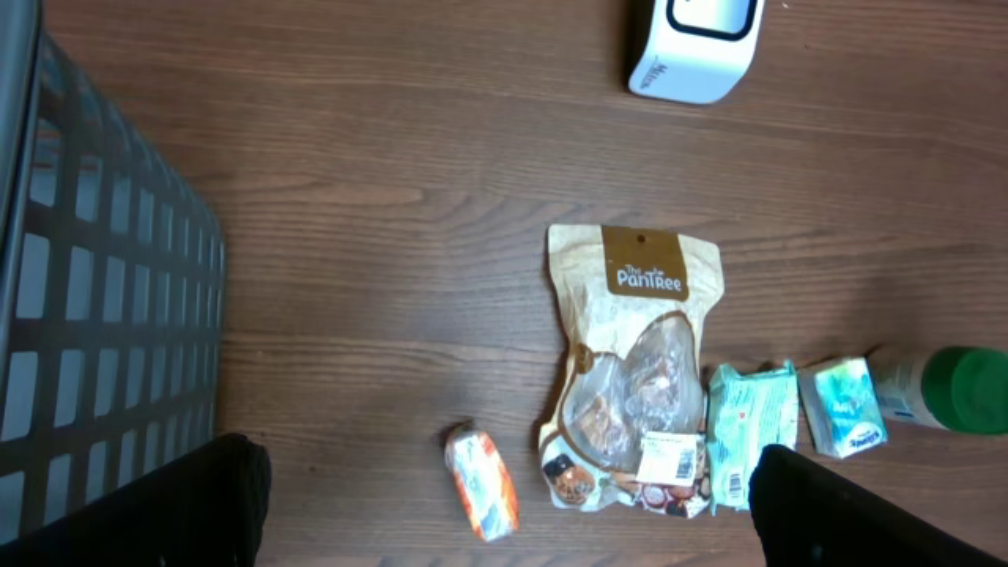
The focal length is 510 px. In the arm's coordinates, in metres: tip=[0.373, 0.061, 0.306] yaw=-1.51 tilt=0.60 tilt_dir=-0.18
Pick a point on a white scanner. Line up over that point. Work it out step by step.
White scanner: pixel (698, 44)
Going straight down, the gripper lands at: (439, 377)
Gap right in the picture ≈ 0.191 m
Gap up in the picture ≈ 0.258 m
Picture right, in the arm's axes = (cos(yaw), sin(yaw)) = (cos(-1.51), sin(-1.51)) = (0.061, -0.998)
Picture up, in the arm's axes = (-sin(yaw), cos(yaw)) = (0.998, 0.061)
Move = gap right * picture right + gap up * picture up = 0.191 * (0.061, -0.998) + 0.258 * (0.998, 0.061) = (0.269, -0.175) m
New position = tip + move = (0.373, 0.061) + (0.269, -0.175) = (0.642, -0.114) m
Length of the move = sqrt(0.269^2 + (-0.175)^2) = 0.321 m
Lined up before the move (within 0.02 m)? 0.321 >= 0.02, so no
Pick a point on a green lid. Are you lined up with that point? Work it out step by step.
Green lid: pixel (964, 385)
Going straight down, the gripper lands at: (439, 377)
Gap right in the picture ≈ 0.388 m
Gap up in the picture ≈ -0.003 m
Picture right, in the arm's axes = (cos(yaw), sin(yaw)) = (cos(-1.51), sin(-1.51)) = (0.061, -0.998)
Picture up, in the arm's axes = (-sin(yaw), cos(yaw)) = (0.998, 0.061)
Move = gap right * picture right + gap up * picture up = 0.388 * (0.061, -0.998) + (-0.003) * (0.998, 0.061) = (0.021, -0.387) m
New position = tip + move = (0.373, 0.061) + (0.021, -0.387) = (0.394, -0.326) m
Length of the move = sqrt(0.021^2 + (-0.387)^2) = 0.388 m
Lined up (within 0.02 m)? 0.388 >= 0.02, so no
